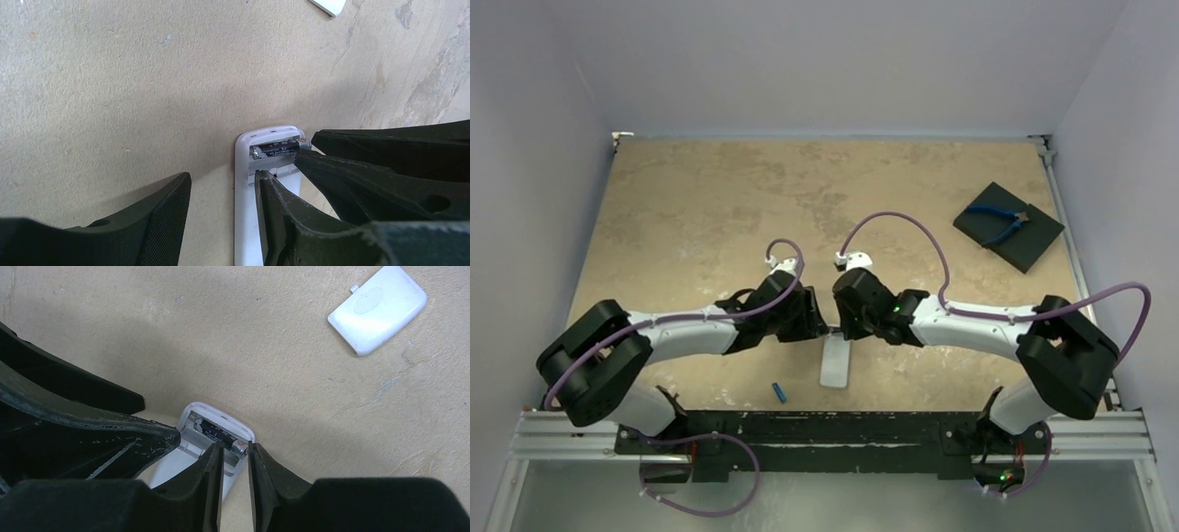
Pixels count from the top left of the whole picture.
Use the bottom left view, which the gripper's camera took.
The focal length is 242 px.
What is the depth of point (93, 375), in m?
0.146
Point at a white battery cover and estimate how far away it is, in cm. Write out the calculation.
Position in the image: (378, 310)
Edges: (356, 284), (398, 331)
Apparent span = √((398 − 356)² + (331 − 284)²) = 63 px
Real span ≈ 3.8 cm
Depth = focal length × real span ÷ apparent span = 242 × 3.8 ÷ 63 = 14.6 cm
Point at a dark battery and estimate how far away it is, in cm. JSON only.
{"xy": [218, 431], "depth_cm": 16.1}
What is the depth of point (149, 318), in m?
0.171
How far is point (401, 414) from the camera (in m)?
0.158
